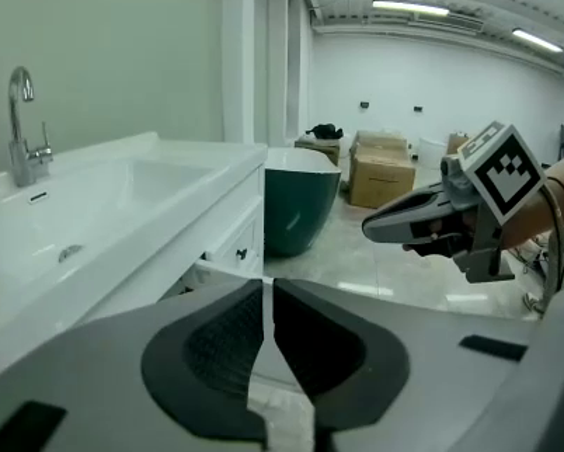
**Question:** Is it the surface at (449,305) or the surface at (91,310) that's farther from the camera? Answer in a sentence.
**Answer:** In this photo, of the surface at (449,305) and the surface at (91,310), the more distant one is the surface at (449,305).

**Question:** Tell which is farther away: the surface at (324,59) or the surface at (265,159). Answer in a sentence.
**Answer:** Checking the surface at (324,59) against the surface at (265,159), the farther from the camera turns out to be the surface at (324,59).

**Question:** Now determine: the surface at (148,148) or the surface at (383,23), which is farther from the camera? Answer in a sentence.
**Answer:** Of the surface at (148,148) and the surface at (383,23), the camera is farther from the surface at (383,23).

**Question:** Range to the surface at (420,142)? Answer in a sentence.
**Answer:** In this image, the depth of the surface at (420,142) is roughly 3951 mm.

